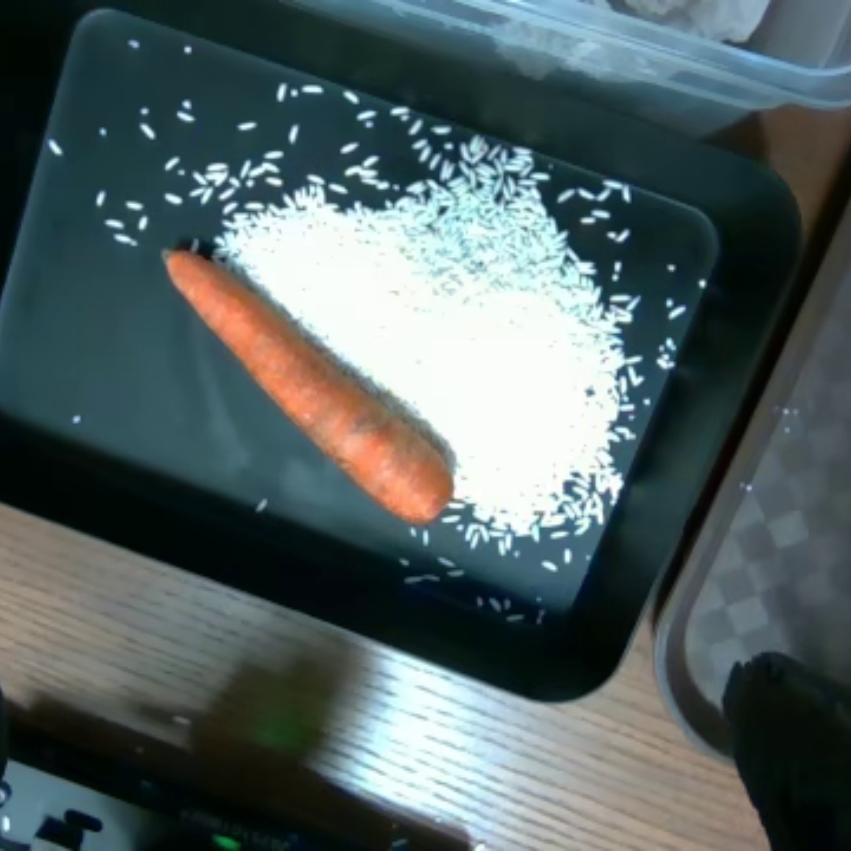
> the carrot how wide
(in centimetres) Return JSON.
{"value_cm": 2.4}
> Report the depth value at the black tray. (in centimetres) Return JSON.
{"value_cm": 30.3}
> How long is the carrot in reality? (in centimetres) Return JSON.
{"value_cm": 13.6}
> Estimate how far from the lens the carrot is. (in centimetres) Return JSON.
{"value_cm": 26.7}
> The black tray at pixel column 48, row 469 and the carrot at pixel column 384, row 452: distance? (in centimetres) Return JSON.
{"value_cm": 13.7}
